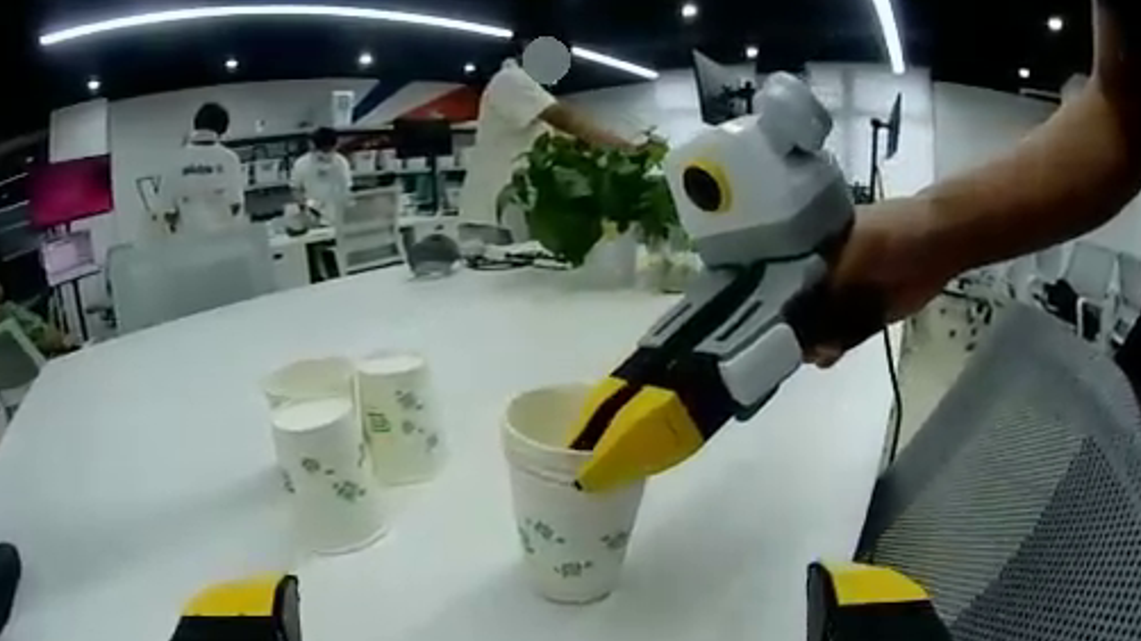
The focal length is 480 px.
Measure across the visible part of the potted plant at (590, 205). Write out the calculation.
Real span ≈ 23.3 cm
Edge pixels: (558, 255), (626, 152)
Span in the image = √((626 − 558)² + (255 − 152)²) = 123 px
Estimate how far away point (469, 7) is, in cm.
370.6
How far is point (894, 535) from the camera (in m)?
0.246
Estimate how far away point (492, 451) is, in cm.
37.8
